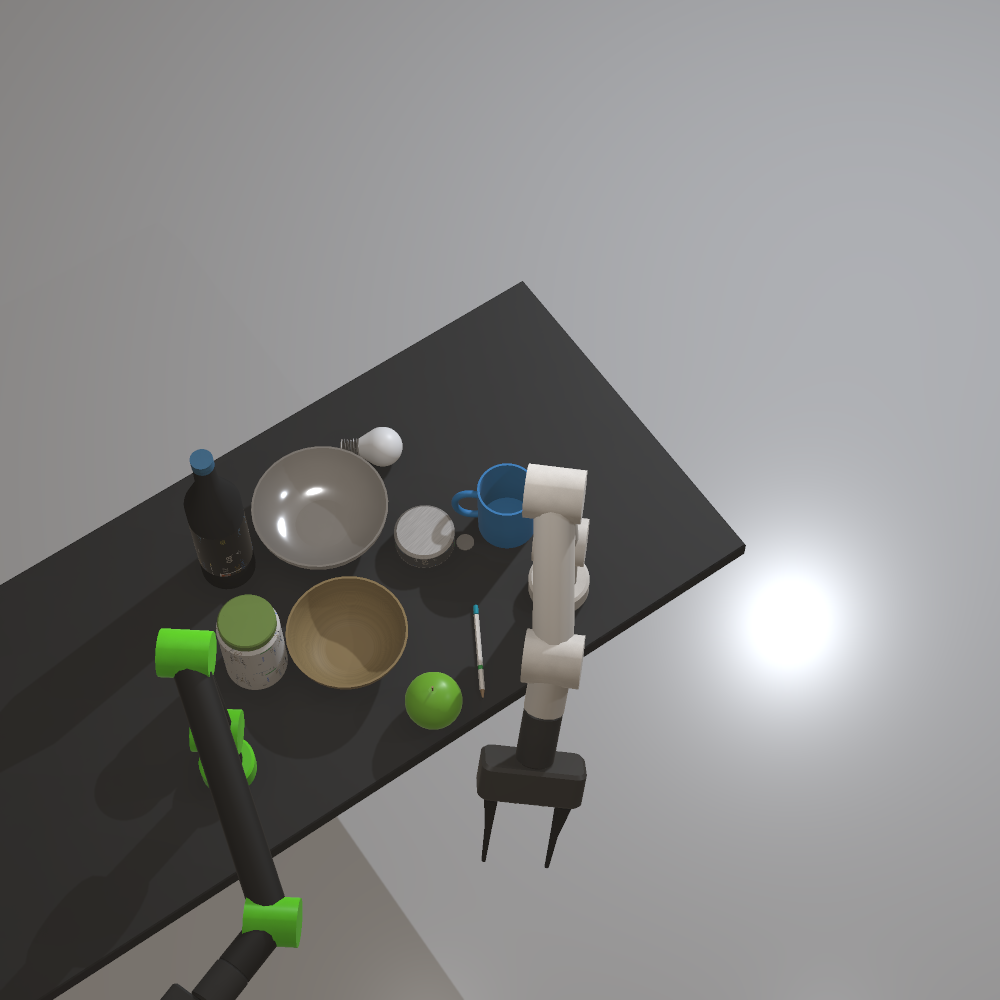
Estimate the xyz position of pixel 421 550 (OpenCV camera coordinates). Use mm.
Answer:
(-109, 70, 2991)

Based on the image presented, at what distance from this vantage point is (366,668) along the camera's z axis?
2939 mm

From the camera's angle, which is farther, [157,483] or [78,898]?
[157,483]

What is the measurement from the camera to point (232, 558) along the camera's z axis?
2929 millimetres

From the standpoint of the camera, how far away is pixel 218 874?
9.207 ft

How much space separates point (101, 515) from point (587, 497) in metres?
1.163

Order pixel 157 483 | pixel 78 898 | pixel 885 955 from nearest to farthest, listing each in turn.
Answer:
1. pixel 78 898
2. pixel 885 955
3. pixel 157 483

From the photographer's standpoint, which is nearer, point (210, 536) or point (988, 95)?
point (210, 536)

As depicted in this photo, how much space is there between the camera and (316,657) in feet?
9.659

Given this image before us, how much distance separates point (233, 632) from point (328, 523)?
287 mm

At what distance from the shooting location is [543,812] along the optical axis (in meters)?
3.598

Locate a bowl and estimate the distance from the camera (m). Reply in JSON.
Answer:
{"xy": [319, 507], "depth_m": 3.060}

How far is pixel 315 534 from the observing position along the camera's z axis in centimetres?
303.9

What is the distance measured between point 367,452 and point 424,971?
0.926 meters

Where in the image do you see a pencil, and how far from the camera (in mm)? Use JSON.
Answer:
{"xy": [479, 650], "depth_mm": 2949}

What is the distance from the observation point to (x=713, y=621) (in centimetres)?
376.4

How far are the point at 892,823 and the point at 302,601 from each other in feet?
3.931

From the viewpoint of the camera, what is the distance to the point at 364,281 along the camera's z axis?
4.110 m

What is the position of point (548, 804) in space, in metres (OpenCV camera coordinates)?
(0.059, 0.372, 2.631)
